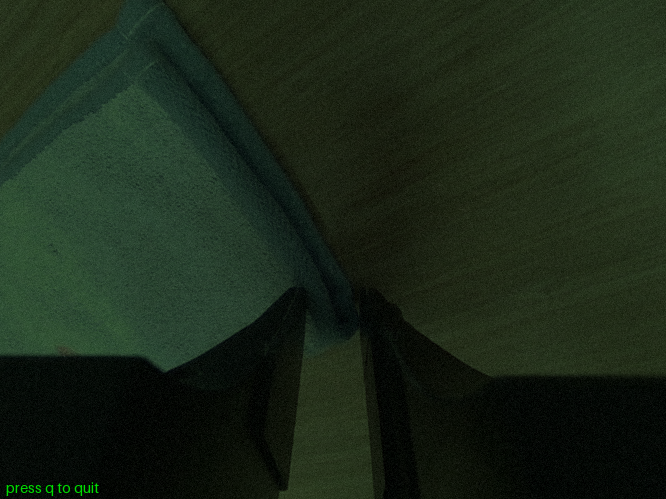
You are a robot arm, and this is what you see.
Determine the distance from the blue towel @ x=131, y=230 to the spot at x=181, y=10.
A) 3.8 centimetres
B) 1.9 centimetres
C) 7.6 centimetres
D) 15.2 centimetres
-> C)
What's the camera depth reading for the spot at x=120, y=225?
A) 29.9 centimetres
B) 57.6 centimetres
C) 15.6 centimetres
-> C)
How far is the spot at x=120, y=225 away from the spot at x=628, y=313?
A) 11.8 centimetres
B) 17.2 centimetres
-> B)
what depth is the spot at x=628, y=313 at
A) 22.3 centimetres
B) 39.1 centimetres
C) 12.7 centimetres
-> C)
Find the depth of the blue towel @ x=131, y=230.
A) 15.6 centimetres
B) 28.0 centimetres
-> A)
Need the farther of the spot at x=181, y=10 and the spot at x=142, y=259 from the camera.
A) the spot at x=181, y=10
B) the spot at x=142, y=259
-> B)
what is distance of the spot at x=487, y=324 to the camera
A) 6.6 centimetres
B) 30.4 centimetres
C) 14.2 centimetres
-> C)
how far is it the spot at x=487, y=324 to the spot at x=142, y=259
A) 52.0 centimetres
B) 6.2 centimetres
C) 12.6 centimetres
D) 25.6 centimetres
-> C)
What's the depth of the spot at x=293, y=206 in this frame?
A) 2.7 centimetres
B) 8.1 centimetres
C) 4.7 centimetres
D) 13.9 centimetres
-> D)
